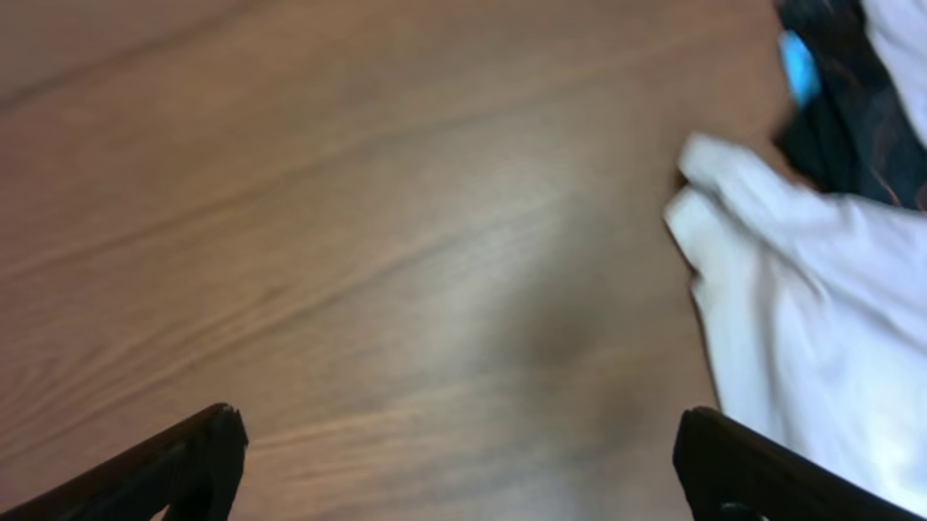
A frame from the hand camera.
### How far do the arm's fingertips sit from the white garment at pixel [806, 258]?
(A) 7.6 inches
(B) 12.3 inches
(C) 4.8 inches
(B) 12.3 inches

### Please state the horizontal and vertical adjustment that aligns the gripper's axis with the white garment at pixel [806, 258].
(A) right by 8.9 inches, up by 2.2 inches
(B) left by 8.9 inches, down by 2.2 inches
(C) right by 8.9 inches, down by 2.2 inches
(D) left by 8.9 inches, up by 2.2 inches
(C) right by 8.9 inches, down by 2.2 inches

